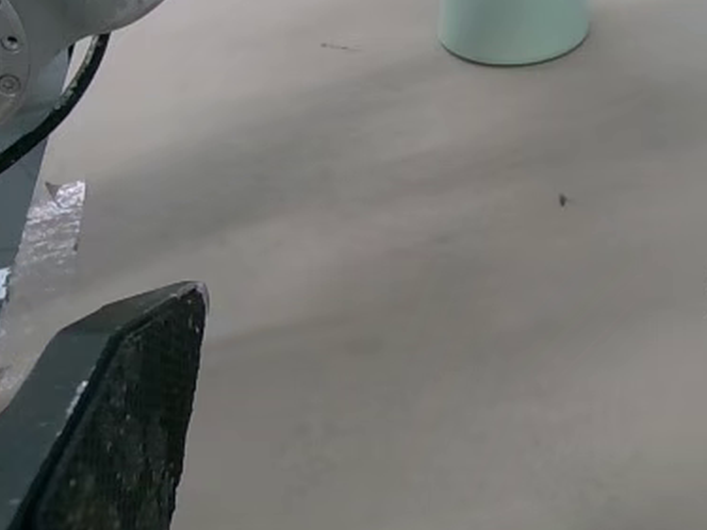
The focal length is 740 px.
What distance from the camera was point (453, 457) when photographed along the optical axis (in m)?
0.213

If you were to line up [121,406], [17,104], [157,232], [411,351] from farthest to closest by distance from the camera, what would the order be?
[157,232], [411,351], [17,104], [121,406]

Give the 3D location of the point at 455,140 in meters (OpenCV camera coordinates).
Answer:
(0.045, -0.055, 0.323)

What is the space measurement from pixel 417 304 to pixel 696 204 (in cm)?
11.5

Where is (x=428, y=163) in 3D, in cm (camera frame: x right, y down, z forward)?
(3.2, -4.4, 31.3)

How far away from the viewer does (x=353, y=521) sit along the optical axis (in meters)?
0.204

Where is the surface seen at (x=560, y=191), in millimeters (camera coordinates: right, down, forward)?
(82, -29, 288)

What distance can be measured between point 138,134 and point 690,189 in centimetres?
25.2

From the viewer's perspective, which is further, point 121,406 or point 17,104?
point 17,104

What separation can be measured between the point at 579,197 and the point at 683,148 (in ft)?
0.178

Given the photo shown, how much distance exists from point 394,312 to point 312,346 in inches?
1.20

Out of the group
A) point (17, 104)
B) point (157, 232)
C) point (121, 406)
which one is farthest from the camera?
point (157, 232)

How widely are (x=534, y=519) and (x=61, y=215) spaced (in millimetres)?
234

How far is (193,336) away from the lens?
0.101 m

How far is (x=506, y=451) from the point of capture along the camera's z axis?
21.1cm

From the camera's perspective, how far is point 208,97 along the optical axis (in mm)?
380

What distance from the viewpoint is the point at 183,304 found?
9.7cm

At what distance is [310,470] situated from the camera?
8.54 inches

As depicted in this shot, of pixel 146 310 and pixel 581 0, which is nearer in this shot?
pixel 146 310

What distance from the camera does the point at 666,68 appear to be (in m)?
0.341

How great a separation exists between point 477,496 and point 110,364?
15.2 cm

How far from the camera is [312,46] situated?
0.404m

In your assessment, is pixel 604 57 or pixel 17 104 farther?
pixel 604 57
